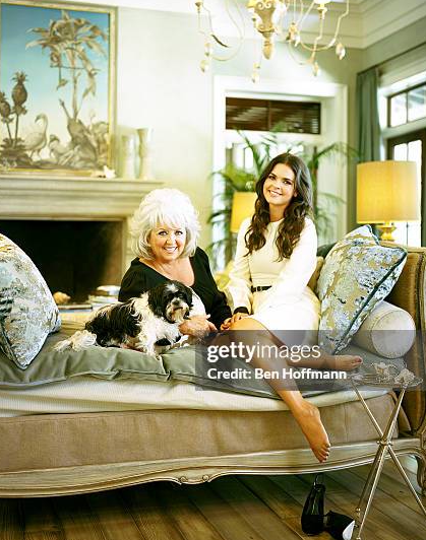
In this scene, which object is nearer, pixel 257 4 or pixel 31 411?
pixel 31 411

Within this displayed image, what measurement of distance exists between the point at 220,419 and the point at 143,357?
33 cm

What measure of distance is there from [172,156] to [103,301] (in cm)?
214

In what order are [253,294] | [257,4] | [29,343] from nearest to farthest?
[29,343] → [253,294] → [257,4]

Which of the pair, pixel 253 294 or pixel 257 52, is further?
pixel 257 52

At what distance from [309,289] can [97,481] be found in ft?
3.78

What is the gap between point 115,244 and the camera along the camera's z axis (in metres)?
5.79

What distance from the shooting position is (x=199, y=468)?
2.14 meters

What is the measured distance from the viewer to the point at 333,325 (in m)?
2.36

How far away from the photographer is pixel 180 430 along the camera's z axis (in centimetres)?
214

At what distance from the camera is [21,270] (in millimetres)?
2149

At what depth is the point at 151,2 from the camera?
572 centimetres

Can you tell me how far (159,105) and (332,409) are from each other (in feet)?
13.6

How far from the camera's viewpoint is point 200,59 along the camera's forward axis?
5879 mm

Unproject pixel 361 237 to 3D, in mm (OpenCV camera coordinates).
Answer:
(585, -130, 2577)

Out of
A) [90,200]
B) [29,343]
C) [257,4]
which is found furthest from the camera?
[90,200]

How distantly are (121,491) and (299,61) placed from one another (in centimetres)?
488

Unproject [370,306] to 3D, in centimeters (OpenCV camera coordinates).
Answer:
(56, 13, 234)

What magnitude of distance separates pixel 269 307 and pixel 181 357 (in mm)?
455

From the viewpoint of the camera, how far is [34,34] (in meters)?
5.44

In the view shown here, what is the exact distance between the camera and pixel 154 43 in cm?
577

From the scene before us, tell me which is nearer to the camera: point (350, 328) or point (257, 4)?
point (350, 328)

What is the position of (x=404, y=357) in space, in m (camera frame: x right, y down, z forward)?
(0.69, 0.32, 2.38)
